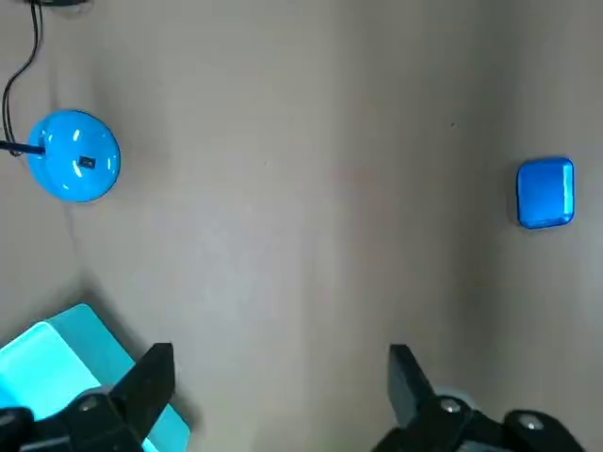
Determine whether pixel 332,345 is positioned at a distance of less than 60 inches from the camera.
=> yes
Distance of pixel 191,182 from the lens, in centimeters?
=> approximately 58.3 centimeters
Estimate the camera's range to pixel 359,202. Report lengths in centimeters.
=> approximately 59.1 centimeters
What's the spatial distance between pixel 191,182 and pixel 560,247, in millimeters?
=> approximately 617 millimeters
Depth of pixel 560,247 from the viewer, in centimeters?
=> approximately 60.6 centimeters
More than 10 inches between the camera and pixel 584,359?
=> yes
